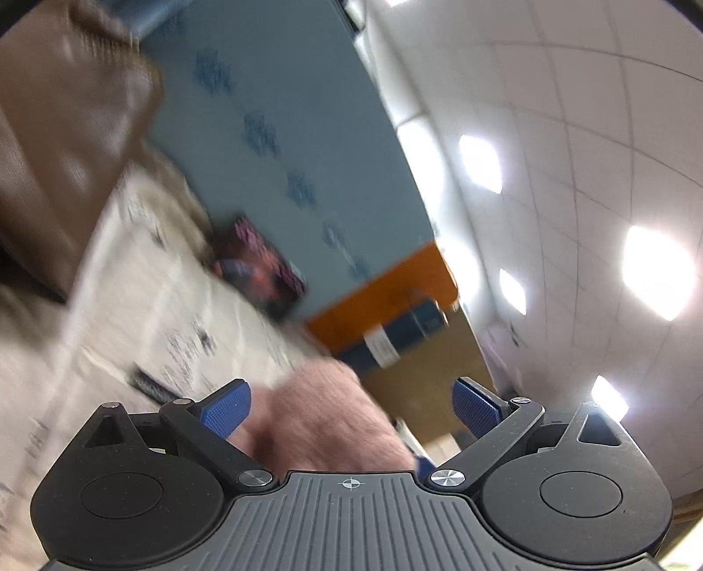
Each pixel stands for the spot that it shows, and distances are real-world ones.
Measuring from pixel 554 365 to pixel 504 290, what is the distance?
1.599 meters

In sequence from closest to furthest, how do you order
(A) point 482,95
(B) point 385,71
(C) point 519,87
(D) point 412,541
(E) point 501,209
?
(D) point 412,541, (C) point 519,87, (A) point 482,95, (B) point 385,71, (E) point 501,209

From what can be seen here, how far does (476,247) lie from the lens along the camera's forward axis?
481.4 cm

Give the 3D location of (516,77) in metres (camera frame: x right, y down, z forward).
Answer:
(1.281, -1.762, 1.864)

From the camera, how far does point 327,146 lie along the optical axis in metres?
0.324

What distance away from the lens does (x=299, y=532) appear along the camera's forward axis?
46mm

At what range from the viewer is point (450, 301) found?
63.3 cm

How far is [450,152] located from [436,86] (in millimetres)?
1005

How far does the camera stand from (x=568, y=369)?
4.280m

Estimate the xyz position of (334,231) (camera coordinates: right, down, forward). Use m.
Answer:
(-0.024, -0.090, 0.412)

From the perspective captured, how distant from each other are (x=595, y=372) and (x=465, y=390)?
4.675 metres

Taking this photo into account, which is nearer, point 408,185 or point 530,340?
point 408,185

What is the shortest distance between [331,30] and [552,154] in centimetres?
275.1

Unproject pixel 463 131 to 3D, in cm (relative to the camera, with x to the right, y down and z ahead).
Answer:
(130.0, -201.2, 330.6)

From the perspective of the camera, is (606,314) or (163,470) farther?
(606,314)

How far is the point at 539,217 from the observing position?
9.830ft

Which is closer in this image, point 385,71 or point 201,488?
point 201,488

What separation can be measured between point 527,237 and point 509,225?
37.0 centimetres

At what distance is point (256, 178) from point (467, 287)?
5.236 metres

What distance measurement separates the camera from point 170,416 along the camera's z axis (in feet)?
0.266

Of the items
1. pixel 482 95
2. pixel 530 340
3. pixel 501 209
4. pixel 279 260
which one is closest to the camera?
pixel 279 260

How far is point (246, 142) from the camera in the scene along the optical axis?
0.936 ft

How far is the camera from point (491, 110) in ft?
8.248
